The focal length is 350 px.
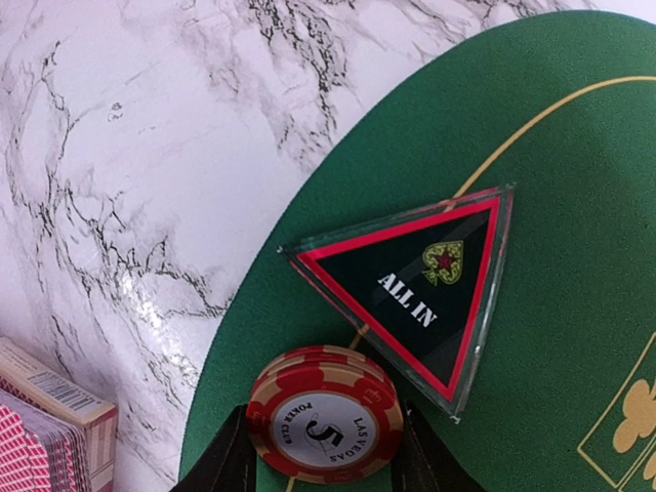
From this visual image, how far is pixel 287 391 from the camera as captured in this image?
7.8cm

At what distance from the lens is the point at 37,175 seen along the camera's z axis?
0.357 feet

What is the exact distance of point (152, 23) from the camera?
0.111m

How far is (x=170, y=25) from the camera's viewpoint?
11.1cm

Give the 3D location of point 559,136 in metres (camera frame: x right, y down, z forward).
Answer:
(0.083, -0.037, 0.099)

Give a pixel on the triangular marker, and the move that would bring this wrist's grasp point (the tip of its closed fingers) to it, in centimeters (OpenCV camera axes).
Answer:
[425, 286], offset (2.8, -4.0, -0.1)

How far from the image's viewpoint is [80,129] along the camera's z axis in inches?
4.30

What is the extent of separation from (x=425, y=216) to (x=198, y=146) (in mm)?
73

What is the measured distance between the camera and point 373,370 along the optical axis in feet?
0.270

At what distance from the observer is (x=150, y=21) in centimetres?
11.2

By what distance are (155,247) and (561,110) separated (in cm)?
14.7

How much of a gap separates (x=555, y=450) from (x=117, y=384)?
6.10 inches

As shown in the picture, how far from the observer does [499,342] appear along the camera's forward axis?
0.312 feet

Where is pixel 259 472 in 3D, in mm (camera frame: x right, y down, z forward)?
(-19, 73, 95)

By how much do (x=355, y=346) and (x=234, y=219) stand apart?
0.167 ft
